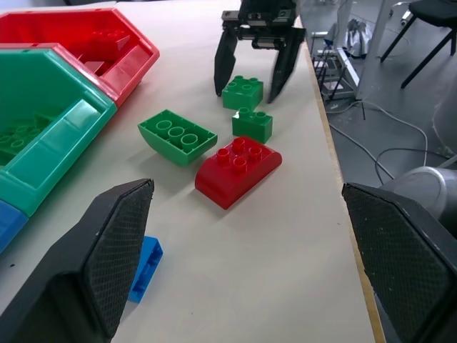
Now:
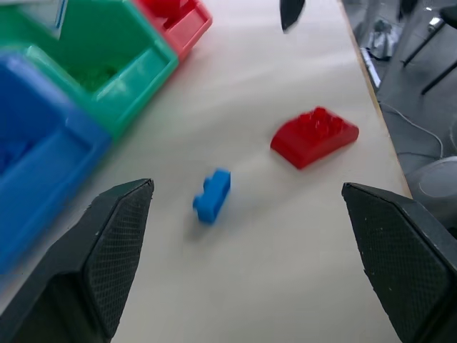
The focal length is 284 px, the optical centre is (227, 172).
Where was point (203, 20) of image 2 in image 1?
[149, 55]
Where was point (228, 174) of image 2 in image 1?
[156, 238]
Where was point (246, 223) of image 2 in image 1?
[177, 292]
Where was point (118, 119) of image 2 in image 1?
[37, 189]
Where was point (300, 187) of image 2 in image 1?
[239, 240]
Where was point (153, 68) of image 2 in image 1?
[84, 120]
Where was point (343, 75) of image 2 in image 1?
[295, 98]
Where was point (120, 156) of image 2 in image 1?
[52, 221]
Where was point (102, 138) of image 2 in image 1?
[13, 216]
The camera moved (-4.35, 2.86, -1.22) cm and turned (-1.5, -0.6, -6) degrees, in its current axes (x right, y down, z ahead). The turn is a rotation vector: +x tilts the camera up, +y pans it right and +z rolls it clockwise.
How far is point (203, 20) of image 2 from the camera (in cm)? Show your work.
Match in image 1: (149, 55)
Lens distortion: small
Without the rotation = (149, 55) rotated by (1.5, 0.6, 6) degrees = (164, 39)
Disparity in x = 164 − 203 = -39 px
Pixels from centre = 164 − 227 = -63 px
Depth = (focal length × move right − pixels from centre × move ahead) / disparity = (284 × (-4.35) − (-63) × (-1.22)) / (-39) = (-1235.4 − 76.86) / (-39) = -1312.26 / (-39) = 33.6 cm
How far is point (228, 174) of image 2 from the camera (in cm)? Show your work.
Match in image 1: (156, 238)
Lens distortion: small
Without the rotation = (156, 238) rotated by (1.5, 0.6, 6) degrees = (153, 223)
Disparity in x = 153 − 228 = -75 px
Pixels from centre = 153 − 227 = -74 px
Depth = (focal length × move right − pixels from centre × move ahead) / disparity = (284 × (-4.35) − (-74) × (-1.22)) / (-75) = (-1235.4 − 90.28) / (-75) = -1325.68 / (-75) = 17.7 cm
